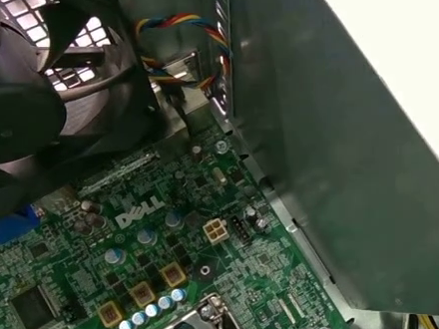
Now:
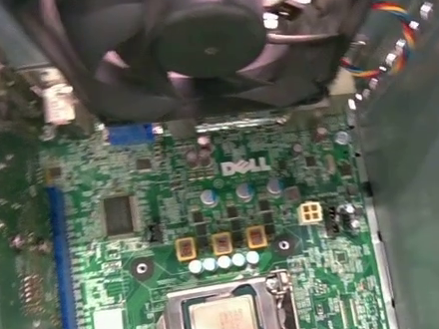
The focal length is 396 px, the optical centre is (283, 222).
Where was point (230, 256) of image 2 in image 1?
[156, 302]
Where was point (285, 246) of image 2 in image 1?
[207, 271]
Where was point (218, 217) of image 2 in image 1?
[131, 270]
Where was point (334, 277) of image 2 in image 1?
[265, 280]
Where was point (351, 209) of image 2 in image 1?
[252, 211]
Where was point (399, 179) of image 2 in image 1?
[281, 167]
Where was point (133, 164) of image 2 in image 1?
[28, 254]
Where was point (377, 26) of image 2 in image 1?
[194, 35]
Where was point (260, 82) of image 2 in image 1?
[98, 134]
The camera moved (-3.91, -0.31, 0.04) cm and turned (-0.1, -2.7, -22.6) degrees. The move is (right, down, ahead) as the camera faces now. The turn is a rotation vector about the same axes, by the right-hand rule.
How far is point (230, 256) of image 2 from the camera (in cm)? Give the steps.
Match in image 1: (156, 302)
Lens distortion: small
Corrected for the turn = (156, 302) rotated by (0.1, 2.7, 22.6) degrees = (155, 250)
Parallax in x = 155 - 230 = -75 px
Pixels from centre = 155 - 283 = -128 px
Depth = (focal length · move right - pixels from centre · move ahead) / parallax = (396 · (-3.91) - (-128) · 0.04) / (-75) = (-1548.36 - (-5.12)) / (-75) = -1543.24 / (-75) = 20.6 cm
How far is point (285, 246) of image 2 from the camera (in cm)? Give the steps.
Match in image 1: (207, 271)
Lens distortion: small
Corrected for the turn = (207, 271) rotated by (0.1, 2.7, 22.6) degrees = (213, 241)
Parallax in x = 213 - 285 = -72 px
Pixels from centre = 213 - 283 = -70 px
Depth = (focal length · move right - pixels from centre · move ahead) / parallax = (396 · (-3.91) - (-70) · 0.04) / (-72) = (-1548.36 - (-2.8)) / (-72) = -1545.56 / (-72) = 21.5 cm
